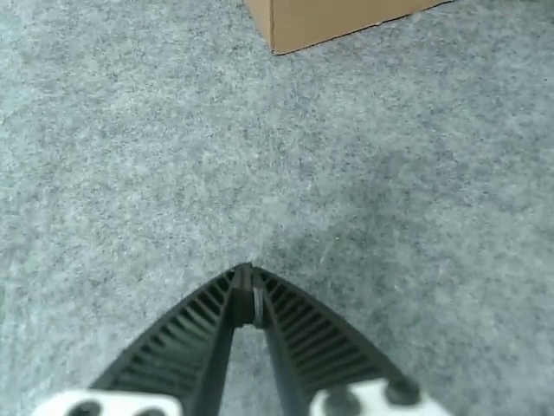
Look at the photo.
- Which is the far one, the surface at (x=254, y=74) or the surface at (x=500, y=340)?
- the surface at (x=254, y=74)
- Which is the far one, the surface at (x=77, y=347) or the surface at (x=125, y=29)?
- the surface at (x=125, y=29)
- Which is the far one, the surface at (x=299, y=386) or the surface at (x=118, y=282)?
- the surface at (x=118, y=282)
